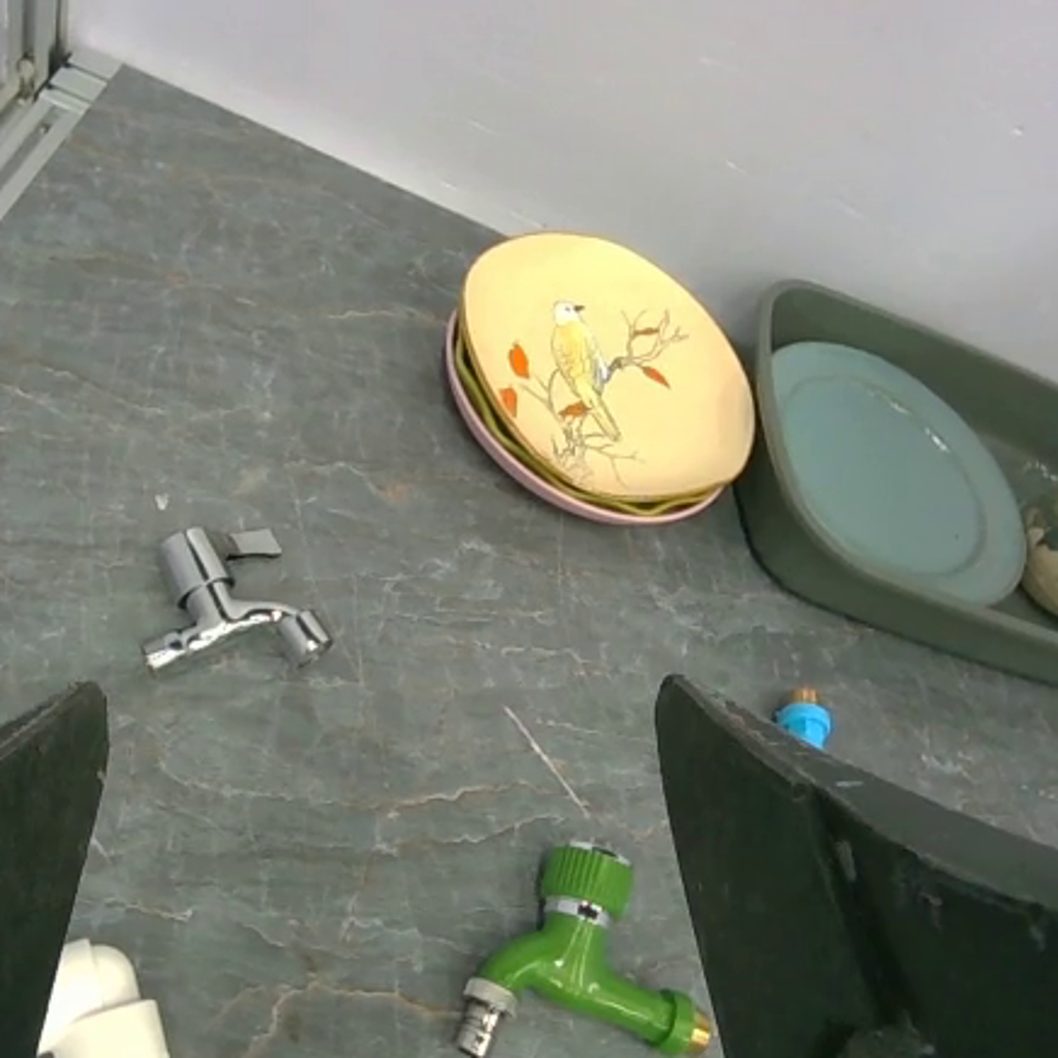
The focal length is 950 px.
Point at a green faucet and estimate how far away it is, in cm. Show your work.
Pixel: (586, 884)
Edge pixels: (578, 843), (583, 1012)
Size in pixels = √((583 − 578)² + (1012 − 843)²) = 169 px
True size ≈ 7.0 cm
Depth = focal length × true size / size in pixels = 950 × 7.0 / 169 = 39.3 cm
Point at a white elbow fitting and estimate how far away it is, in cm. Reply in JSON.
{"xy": [100, 1032], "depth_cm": 32.4}
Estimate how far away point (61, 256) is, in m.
0.538
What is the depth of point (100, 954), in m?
0.341
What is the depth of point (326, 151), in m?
0.668
